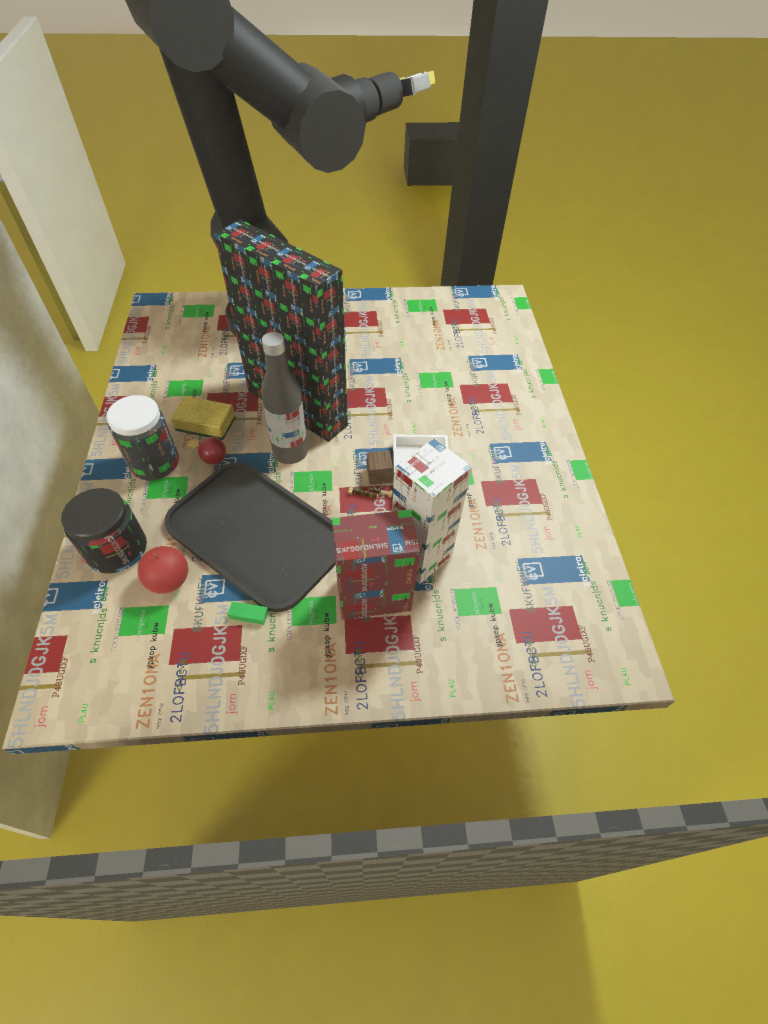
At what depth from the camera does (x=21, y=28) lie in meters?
1.667

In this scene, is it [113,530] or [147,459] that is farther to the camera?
[147,459]

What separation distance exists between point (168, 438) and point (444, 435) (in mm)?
448

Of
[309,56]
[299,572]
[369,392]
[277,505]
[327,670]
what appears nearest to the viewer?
[327,670]

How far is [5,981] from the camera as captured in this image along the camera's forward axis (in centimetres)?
105.4

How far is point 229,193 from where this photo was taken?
94.2 centimetres

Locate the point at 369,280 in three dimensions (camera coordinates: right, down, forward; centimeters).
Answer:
(-5.9, -93.4, 235.7)

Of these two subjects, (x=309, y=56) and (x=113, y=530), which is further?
(x=309, y=56)

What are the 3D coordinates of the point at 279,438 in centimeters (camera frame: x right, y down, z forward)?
(-16.6, -11.7, 92.8)

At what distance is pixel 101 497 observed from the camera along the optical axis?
805mm

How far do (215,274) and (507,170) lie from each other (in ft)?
4.137

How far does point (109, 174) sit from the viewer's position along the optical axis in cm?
281.6

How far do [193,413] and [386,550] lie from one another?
49.4 centimetres

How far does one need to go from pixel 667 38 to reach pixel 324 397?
5.074 m

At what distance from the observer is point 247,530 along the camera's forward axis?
894 mm

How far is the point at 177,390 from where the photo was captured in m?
1.074

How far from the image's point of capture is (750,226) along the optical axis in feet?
8.803
